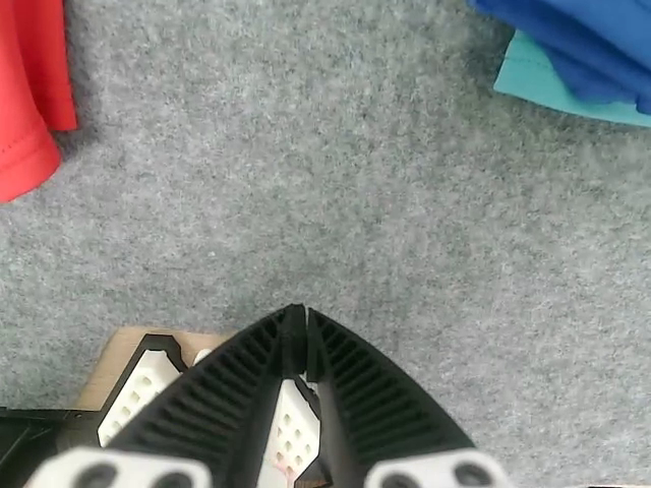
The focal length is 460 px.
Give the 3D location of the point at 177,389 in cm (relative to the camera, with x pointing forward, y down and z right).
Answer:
(9.4, 3.0, -3.2)

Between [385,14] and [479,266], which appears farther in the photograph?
[479,266]

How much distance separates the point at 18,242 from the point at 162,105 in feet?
0.310

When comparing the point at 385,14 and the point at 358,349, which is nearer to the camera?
the point at 358,349

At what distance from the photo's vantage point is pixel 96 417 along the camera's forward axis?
243mm

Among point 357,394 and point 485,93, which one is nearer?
point 357,394

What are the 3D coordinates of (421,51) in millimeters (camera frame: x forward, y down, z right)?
(172, -72, 32)

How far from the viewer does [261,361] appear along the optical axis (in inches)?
4.34

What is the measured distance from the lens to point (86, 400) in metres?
0.244

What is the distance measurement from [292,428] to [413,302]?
0.087 m

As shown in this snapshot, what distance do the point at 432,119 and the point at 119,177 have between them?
5.17 inches

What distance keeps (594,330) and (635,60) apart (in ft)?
0.452

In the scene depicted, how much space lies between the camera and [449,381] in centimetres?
23.1

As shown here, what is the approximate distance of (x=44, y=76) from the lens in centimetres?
17.3

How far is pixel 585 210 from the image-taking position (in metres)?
0.197

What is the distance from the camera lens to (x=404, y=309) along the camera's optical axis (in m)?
0.216

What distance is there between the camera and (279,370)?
11.8 cm

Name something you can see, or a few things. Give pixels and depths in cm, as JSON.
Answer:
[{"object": "blue shirt", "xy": [580, 41], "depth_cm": 13.2}, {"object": "red shirt", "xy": [25, 102], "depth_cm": 15.5}]
